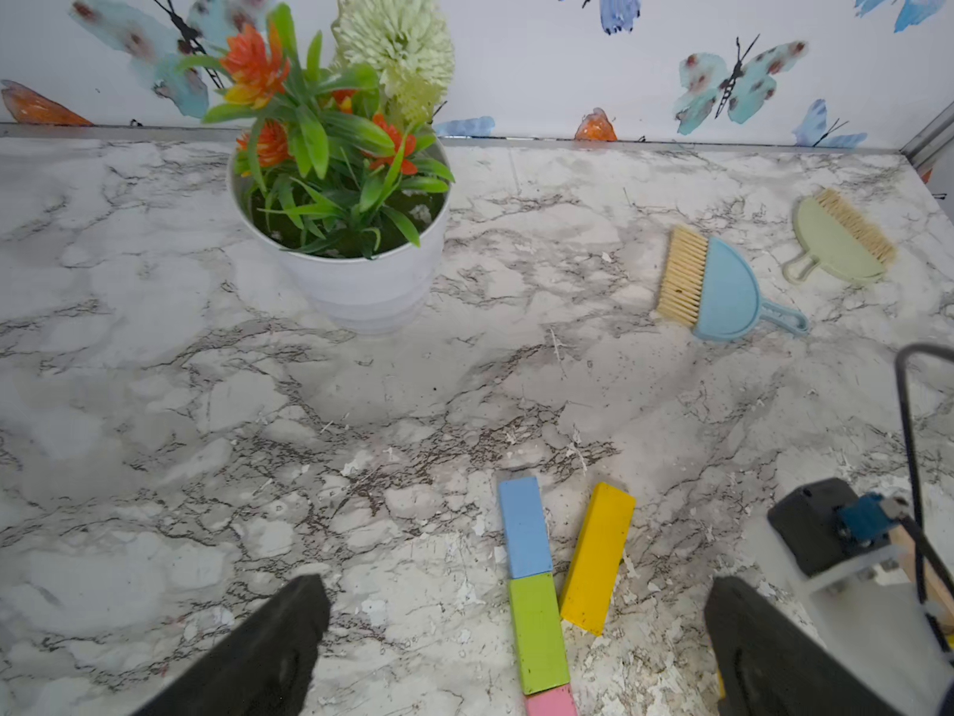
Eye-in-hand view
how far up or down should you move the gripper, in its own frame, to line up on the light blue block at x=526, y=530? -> Down: 13.3 cm
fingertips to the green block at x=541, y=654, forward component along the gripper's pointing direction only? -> 8.5 cm
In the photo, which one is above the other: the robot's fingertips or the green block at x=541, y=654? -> The robot's fingertips
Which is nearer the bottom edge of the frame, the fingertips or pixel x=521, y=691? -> Pixel x=521, y=691
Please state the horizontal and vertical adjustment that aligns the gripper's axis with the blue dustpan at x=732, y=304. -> Right: 22.0 cm; down: 4.3 cm
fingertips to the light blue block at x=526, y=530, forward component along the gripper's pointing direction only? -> 13.7 cm
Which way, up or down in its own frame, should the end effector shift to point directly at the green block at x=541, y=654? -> Down
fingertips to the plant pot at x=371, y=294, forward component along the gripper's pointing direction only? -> 18.2 cm
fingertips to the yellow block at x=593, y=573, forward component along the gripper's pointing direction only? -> 12.3 cm
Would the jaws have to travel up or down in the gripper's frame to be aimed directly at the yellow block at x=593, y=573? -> Down
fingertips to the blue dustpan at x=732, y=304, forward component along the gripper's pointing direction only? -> 32.3 cm
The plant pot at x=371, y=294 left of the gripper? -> Yes
